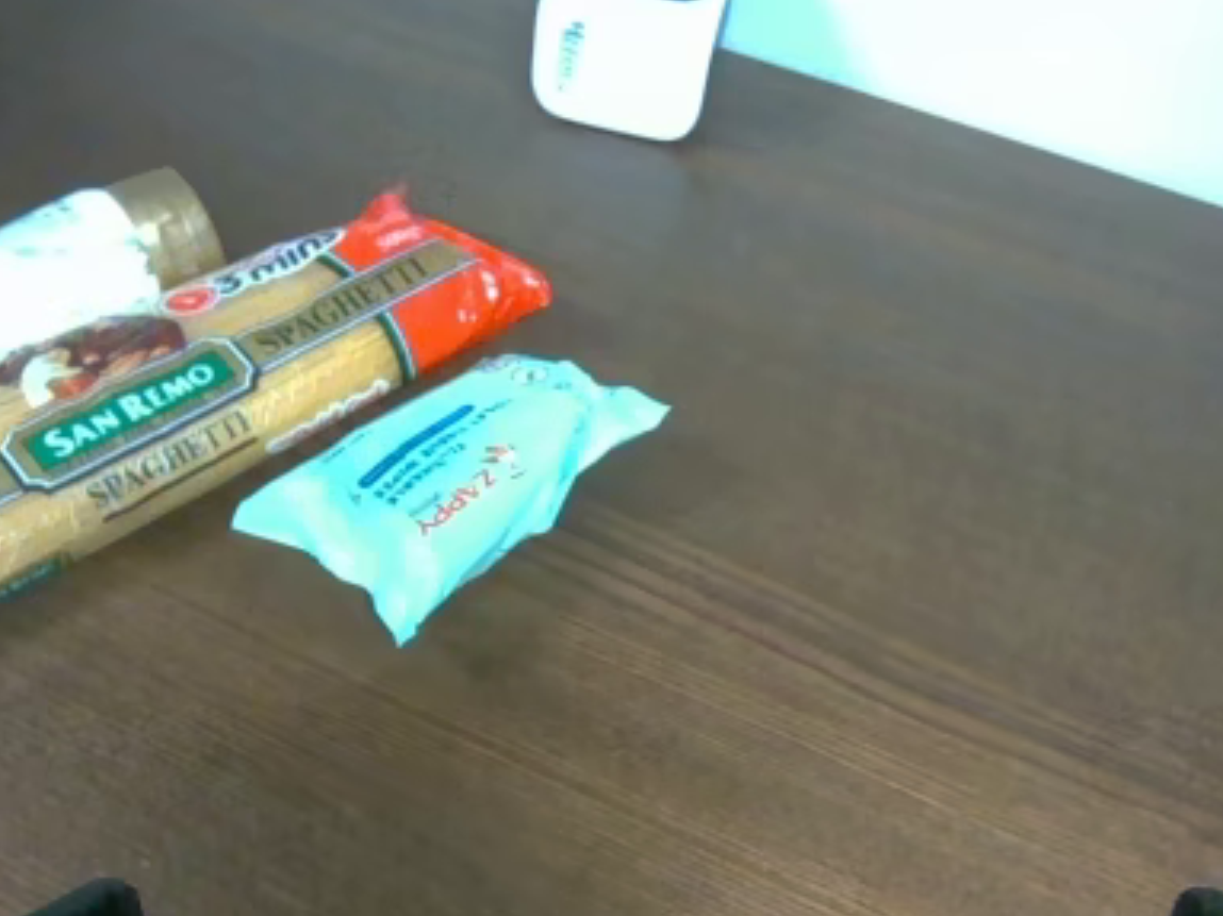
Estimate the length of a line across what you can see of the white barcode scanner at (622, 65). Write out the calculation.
Real size ≈ 9.1 cm
Edge pixels: (534, 65), (710, 65)
Size in the image = 710 - 534 = 176 px
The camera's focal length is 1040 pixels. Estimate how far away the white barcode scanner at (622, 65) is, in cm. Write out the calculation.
Depth = focal length × real size / size in the image = 1040 × 9.1 / 176 = 53.8 cm
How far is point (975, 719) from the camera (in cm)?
33.7
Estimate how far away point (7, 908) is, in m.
0.26
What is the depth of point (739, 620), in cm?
35.0
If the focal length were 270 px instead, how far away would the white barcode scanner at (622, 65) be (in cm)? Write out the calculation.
Depth = focal length × real size / size in the image = 270 × 9.1 / 176 = 14.0 cm
